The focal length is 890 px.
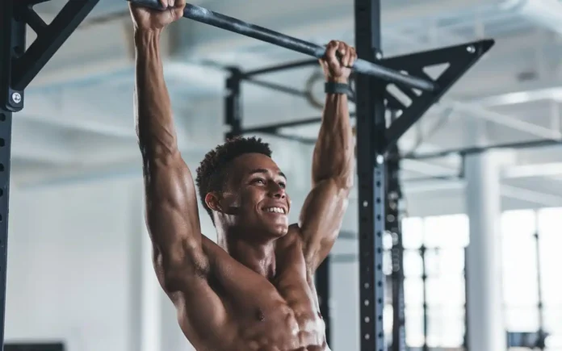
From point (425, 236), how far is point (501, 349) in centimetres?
562

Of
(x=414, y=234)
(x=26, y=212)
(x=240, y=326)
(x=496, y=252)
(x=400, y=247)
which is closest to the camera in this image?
(x=240, y=326)

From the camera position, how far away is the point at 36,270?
12.4 meters

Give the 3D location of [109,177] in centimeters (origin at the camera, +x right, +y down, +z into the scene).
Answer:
(-202, 3, 1045)

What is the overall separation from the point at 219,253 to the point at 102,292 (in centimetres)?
997

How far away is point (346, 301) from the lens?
1015cm

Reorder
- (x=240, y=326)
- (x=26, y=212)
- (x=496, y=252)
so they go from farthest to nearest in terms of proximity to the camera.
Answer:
(x=26, y=212) > (x=496, y=252) > (x=240, y=326)

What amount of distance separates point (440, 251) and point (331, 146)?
35.1 feet

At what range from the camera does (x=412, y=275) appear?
13.7 m

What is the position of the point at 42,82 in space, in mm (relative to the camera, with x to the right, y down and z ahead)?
(-1830, -712, 6801)

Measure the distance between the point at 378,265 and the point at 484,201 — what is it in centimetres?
610

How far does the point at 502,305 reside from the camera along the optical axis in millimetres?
8805

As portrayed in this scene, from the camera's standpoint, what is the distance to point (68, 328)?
12.3 metres

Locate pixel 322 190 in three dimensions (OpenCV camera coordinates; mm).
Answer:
(146, 51, 3107)

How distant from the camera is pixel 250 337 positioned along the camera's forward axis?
8.43 feet

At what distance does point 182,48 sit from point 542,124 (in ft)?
16.0

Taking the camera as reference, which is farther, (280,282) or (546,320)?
(546,320)

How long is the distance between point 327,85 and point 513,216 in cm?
1089

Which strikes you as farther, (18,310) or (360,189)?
(18,310)

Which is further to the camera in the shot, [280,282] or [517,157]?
[517,157]

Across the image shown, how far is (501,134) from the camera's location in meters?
9.41

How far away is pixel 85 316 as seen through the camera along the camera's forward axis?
12.3 metres

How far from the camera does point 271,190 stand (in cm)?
273
